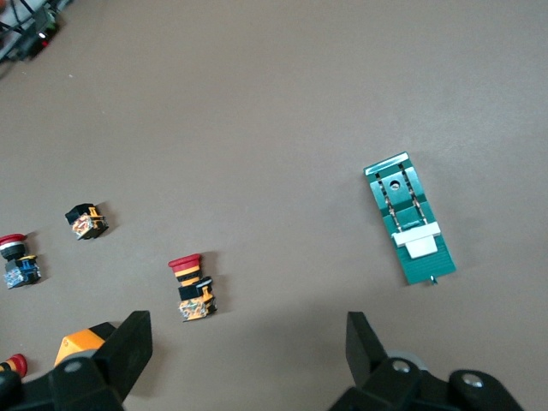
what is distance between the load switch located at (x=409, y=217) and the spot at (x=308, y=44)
22.1 centimeters
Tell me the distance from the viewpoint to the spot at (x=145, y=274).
44.2 centimeters
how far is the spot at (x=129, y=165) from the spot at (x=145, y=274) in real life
15.0 centimeters
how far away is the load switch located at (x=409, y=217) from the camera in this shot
30.3 centimeters
